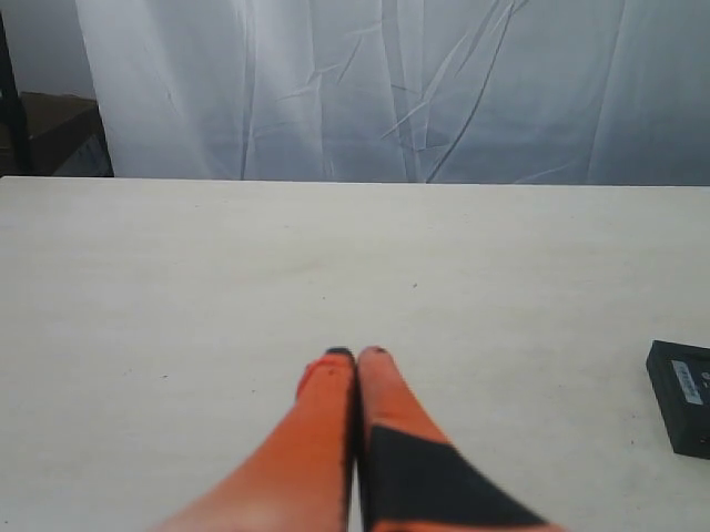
Question: camera to pixel column 695, row 429 distance pls
Measure in centimeters.
Answer: 33.5

Question: is the black network box closer than 20 cm to the camera
Answer: No.

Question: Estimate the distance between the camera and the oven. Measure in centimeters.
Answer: Not in the image.

Question: Is the dark shelf less than 64 cm out from the lens?
Answer: No.

